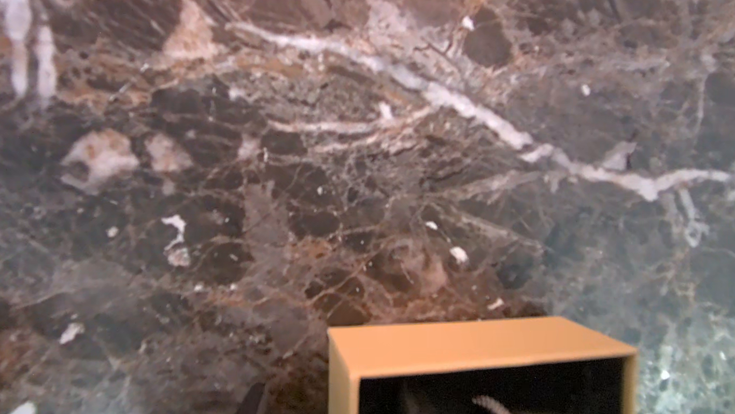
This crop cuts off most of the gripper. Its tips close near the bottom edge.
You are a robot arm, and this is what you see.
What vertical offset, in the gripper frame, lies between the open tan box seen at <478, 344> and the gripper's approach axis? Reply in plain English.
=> The gripper's vertical error to the open tan box seen at <478, 344>, expressed in its own frame, is 0.5 in up.
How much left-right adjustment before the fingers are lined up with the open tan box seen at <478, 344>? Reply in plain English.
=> The left-right offset of the open tan box seen at <478, 344> with respect to the end effector is 1.5 in to the right.
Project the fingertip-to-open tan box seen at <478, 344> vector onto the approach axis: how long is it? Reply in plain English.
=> Only counting the approach direction, the open tan box seen at <478, 344> is forward of the fingertip plane by 0.2 in.
